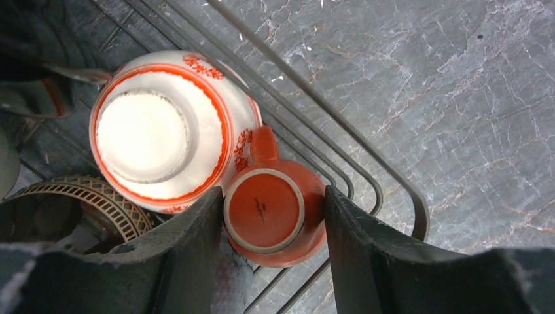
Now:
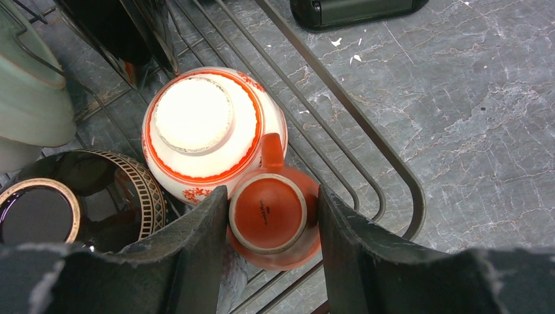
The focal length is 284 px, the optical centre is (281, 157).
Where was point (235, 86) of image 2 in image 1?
[184, 85]
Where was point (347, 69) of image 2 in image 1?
[319, 14]
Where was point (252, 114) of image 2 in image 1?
[213, 118]
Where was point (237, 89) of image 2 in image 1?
[188, 88]
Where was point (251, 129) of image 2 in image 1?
[217, 136]
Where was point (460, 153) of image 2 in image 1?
[455, 95]
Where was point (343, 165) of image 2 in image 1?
[330, 133]
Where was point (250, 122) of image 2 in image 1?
[214, 129]
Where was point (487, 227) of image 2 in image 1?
[483, 168]
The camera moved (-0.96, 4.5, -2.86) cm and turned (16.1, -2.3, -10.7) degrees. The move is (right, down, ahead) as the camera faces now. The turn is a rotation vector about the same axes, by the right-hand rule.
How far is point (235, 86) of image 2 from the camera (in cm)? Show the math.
Match in image 1: (184, 85)
Lens distortion: small
Without the rotation = (184, 85) rotated by (-16.1, 2.3, 10.7) degrees = (207, 151)
Shift in y = 151 - 86 = 65 px
Pixels from centre = 151 - 157 = -6 px
Depth = (focal length · move down - pixels from centre · move ahead) / shift = (284 · 4.5 - (-6) · (-2.86)) / 65 = (1278 - 17.16) / 65 = 1260.84 / 65 = 19.4 cm
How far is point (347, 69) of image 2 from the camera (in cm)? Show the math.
Match in image 1: (319, 14)
Lens distortion: small
Without the rotation = (319, 14) rotated by (-16.1, 2.3, 10.7) degrees = (344, 112)
Shift in y = 112 - 69 = 43 px
Pixels from centre = 112 - 157 = -45 px
Depth = (focal length · move down - pixels from centre · move ahead) / shift = (284 · 4.5 - (-45) · (-2.86)) / 43 = (1278 - 128.7) / 43 = 1149.3 / 43 = 26.7 cm
